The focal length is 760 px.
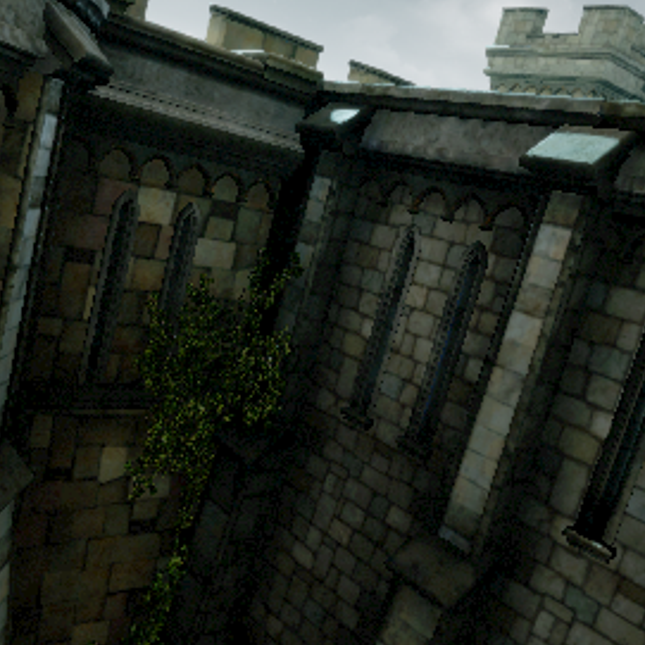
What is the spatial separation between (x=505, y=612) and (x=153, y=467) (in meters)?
4.88

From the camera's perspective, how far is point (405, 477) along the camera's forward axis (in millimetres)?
9672

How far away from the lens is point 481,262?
30.0ft

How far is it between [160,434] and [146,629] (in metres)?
2.99

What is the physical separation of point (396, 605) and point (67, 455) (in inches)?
174

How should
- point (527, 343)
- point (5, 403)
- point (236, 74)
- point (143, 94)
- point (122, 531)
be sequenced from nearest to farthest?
point (5, 403), point (527, 343), point (143, 94), point (236, 74), point (122, 531)

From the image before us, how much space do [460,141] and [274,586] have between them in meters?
6.50

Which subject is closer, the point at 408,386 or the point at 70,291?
the point at 70,291

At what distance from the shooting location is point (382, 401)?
10013 millimetres

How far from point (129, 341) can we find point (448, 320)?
13.3 feet

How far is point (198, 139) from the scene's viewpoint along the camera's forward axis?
30.5 ft

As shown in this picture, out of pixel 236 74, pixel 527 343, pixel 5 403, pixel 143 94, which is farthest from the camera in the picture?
pixel 236 74

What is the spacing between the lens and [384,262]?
33.3 ft

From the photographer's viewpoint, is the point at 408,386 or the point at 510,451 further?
the point at 408,386

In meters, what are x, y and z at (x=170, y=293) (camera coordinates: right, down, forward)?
(-2.13, -0.39, 10.23)

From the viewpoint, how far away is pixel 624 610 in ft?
25.7

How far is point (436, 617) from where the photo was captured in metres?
8.32

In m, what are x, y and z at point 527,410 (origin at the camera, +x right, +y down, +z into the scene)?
(2.12, 0.95, 8.65)

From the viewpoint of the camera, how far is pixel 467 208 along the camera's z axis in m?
9.33

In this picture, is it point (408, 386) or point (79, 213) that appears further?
point (408, 386)

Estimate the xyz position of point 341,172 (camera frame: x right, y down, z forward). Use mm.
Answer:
(181, -1968, 10173)

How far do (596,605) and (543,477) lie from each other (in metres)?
1.30

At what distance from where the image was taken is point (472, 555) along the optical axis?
27.6 ft
